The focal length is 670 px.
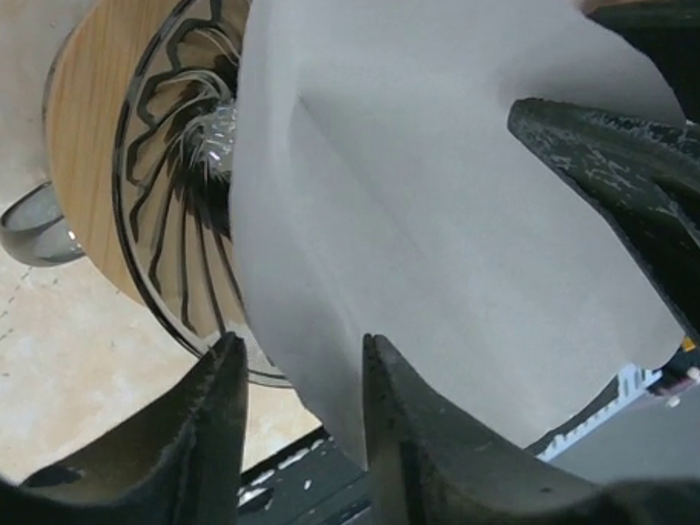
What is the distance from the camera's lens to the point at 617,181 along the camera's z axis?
0.12 meters

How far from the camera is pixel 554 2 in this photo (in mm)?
135

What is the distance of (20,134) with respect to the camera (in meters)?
0.26

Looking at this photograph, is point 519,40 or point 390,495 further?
point 519,40

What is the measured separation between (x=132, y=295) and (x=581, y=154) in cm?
13.7

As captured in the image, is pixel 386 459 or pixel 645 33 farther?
pixel 645 33

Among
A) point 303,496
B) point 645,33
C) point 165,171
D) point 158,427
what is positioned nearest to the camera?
point 158,427

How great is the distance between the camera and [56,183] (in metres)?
0.18

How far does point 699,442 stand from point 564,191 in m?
0.54

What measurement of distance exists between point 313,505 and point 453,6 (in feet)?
1.10

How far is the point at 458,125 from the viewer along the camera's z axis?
0.496 feet

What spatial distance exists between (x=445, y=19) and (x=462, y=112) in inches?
0.82

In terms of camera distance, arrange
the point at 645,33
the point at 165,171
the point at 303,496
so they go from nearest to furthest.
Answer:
the point at 645,33, the point at 165,171, the point at 303,496

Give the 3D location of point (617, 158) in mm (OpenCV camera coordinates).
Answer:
(44, -17, 112)

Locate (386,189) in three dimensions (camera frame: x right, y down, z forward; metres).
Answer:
(0.008, -0.017, 0.157)

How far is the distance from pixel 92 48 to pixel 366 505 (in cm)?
33.6

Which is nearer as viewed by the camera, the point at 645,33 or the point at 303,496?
the point at 645,33

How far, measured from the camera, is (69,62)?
0.17m

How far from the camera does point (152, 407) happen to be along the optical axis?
98mm

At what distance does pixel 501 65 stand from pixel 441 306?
59 mm

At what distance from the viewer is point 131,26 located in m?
0.18

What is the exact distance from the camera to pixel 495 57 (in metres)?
0.14

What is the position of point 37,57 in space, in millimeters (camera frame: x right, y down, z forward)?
(-127, -83, 260)
